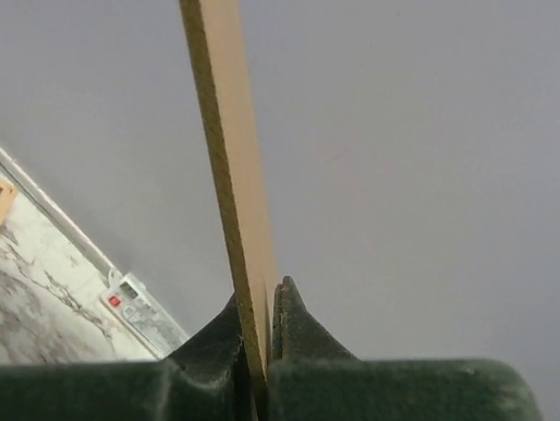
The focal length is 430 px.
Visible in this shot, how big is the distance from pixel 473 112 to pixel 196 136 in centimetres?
32.5

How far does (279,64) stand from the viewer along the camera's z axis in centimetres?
49.7

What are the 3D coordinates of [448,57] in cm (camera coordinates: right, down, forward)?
(18.6, -16.9, 47.0)

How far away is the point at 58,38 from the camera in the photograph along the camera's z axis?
52.4cm

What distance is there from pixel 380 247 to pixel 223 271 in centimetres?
20.7

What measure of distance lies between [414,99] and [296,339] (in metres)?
0.453

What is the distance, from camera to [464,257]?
521 mm

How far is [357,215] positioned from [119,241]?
31.6 cm

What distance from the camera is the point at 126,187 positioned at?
1.823ft

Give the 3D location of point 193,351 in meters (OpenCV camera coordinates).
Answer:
(-0.017, 0.027, 0.081)

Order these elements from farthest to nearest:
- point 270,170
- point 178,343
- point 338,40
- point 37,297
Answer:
1. point 178,343
2. point 270,170
3. point 338,40
4. point 37,297

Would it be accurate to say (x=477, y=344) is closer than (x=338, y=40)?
No

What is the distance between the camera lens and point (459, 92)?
1.564ft

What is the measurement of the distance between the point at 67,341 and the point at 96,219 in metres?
0.187

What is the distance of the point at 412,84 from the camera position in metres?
0.483

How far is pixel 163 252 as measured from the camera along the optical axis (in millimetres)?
570

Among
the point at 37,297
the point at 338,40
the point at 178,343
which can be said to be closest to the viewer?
the point at 37,297

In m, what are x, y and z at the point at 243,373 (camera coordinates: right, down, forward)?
(-0.006, 0.026, 0.068)

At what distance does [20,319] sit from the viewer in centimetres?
40.4

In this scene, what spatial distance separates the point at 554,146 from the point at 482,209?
0.339 ft

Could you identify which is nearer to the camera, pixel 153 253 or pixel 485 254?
pixel 485 254

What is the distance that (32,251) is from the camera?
1.567 feet

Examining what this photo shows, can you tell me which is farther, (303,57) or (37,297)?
(303,57)
